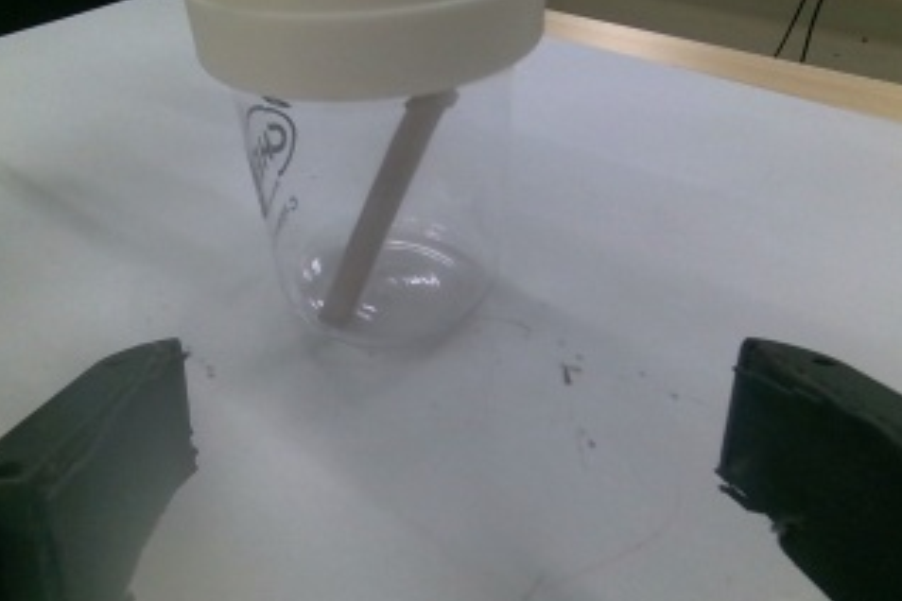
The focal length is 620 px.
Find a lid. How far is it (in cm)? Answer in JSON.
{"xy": [290, 41], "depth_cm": 11.5}
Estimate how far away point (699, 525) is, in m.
0.145
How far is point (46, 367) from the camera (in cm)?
19.4
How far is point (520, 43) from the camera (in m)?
0.129
